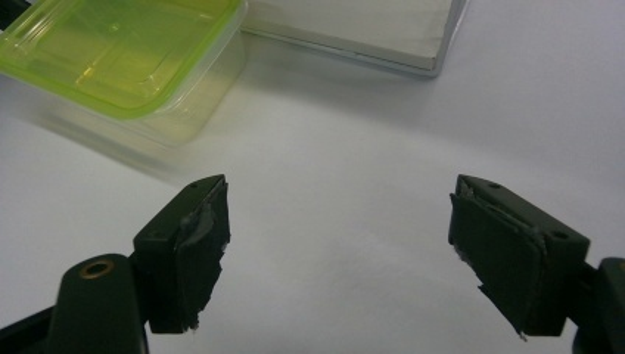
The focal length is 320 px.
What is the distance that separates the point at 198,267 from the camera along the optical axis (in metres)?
0.075

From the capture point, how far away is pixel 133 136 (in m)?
0.222

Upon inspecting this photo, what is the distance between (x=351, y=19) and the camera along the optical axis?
0.215 meters

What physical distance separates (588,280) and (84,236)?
0.770 feet

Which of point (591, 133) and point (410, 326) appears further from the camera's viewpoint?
point (591, 133)

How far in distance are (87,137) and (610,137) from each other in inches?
12.84

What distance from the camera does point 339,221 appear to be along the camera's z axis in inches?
6.91

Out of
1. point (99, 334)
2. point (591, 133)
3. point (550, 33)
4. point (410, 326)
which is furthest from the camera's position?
point (550, 33)

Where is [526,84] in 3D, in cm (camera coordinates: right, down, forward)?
(13.0, -5.6, 19.3)

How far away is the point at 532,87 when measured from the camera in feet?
0.627

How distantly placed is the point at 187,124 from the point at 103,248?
0.092m

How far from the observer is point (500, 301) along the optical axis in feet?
0.253

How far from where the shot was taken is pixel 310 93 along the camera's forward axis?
0.214 meters

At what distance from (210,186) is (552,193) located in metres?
0.170

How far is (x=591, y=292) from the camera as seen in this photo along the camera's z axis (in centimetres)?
6.2

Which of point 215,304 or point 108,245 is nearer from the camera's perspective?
point 215,304

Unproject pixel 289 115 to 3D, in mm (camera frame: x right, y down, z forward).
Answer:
(-15, -40, 209)
